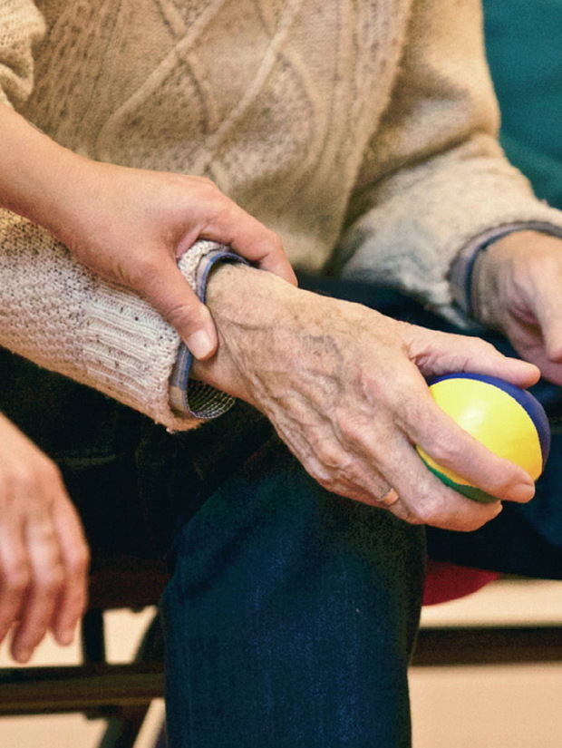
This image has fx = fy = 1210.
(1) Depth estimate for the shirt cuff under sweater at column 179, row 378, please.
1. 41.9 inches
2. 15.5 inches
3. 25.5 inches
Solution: 3.
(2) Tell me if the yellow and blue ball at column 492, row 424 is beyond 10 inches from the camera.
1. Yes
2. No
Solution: 1.
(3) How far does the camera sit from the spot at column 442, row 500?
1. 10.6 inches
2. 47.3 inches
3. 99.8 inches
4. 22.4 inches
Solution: 4.
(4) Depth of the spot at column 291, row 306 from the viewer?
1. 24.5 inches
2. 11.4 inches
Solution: 1.
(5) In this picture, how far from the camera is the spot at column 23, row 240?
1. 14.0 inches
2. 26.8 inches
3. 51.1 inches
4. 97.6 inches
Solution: 2.
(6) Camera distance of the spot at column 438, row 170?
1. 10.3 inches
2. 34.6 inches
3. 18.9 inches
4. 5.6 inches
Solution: 2.
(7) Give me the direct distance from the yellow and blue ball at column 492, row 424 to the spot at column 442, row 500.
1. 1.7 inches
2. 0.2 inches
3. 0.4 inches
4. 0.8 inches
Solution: 1.
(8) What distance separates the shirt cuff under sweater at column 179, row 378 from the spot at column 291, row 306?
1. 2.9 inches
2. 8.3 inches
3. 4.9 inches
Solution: 1.
